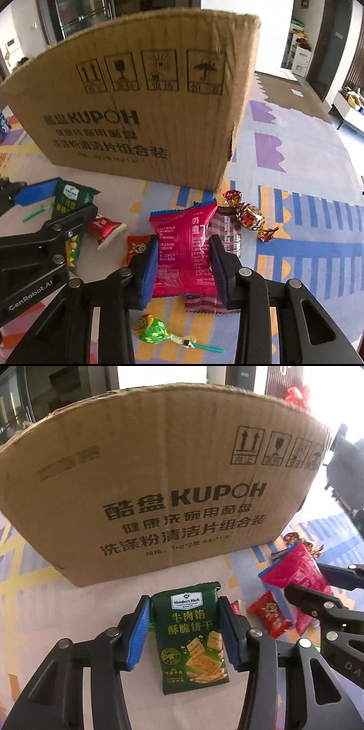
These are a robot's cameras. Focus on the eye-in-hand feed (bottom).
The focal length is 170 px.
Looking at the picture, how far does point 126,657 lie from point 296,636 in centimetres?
15.3

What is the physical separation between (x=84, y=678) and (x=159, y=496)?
162 mm

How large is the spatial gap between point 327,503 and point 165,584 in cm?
33.6

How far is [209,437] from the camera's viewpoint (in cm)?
6.6

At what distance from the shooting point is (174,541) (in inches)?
5.09

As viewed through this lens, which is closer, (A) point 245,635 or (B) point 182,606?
(A) point 245,635

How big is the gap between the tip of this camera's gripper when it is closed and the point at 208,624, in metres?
0.030

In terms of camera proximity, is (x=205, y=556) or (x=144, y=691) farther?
(x=205, y=556)

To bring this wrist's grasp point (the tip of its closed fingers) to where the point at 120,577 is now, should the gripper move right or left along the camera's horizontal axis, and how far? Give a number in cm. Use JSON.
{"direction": "left", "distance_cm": 6.0}

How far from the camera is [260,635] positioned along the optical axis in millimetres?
69

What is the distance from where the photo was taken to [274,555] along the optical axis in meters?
0.170

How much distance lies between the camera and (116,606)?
0.472 ft

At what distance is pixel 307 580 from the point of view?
11.5 centimetres

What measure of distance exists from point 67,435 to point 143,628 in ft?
0.346

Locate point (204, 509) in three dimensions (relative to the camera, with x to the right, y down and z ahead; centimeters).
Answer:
(1.4, -2.5, 10.7)

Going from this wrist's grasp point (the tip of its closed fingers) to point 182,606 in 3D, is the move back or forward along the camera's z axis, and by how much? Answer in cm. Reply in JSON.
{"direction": "back", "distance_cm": 1.9}

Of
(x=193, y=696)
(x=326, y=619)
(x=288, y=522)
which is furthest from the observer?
(x=288, y=522)

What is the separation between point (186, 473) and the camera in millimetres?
81

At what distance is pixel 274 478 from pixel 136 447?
87mm

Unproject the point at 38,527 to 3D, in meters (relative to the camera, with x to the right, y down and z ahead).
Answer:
(-0.086, -0.014, 0.076)

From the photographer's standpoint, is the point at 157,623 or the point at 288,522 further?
the point at 288,522

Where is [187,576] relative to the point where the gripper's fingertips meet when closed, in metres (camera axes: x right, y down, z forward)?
(0.004, -0.014, 0.032)

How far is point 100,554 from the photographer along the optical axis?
0.117m

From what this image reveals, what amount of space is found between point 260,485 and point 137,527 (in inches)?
3.32

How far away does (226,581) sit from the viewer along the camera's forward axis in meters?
0.158

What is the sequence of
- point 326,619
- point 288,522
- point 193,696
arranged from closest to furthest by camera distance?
1. point 326,619
2. point 193,696
3. point 288,522

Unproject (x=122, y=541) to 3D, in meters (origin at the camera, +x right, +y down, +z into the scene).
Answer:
(-0.041, -0.005, 0.112)
